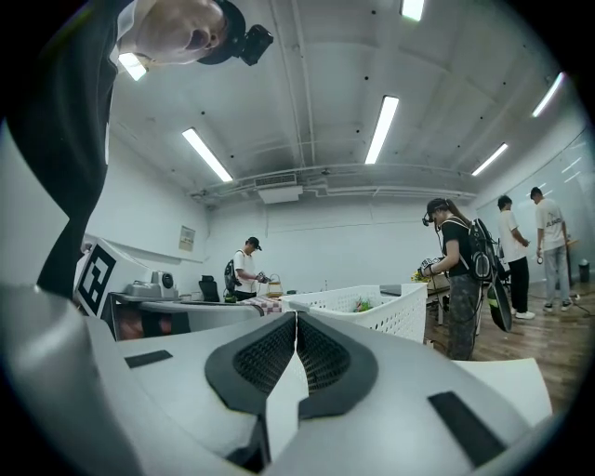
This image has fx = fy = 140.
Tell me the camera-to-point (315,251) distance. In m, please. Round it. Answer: Approximately 3.0 m.
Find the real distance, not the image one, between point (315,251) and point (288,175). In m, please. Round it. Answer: Estimated: 1.7 m.
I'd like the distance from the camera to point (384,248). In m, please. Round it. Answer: Around 2.8 m.
